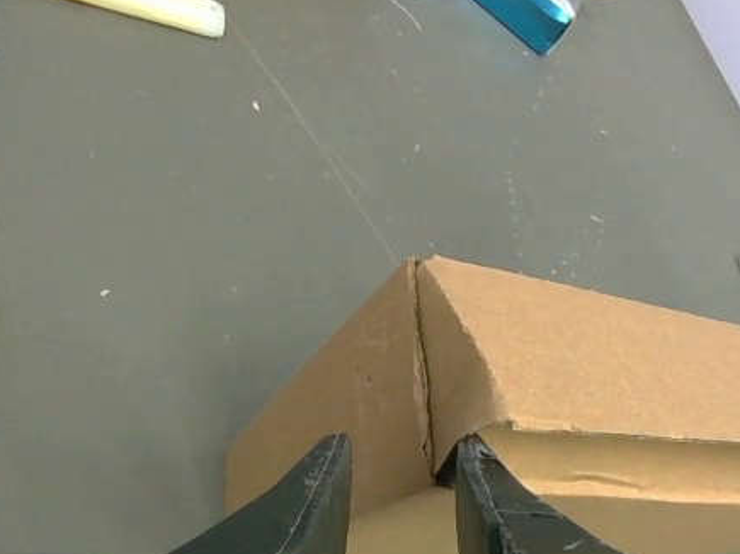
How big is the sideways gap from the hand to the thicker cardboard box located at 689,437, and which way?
6.9 centimetres to the right.
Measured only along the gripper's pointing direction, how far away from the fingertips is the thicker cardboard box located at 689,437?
0.7 centimetres.
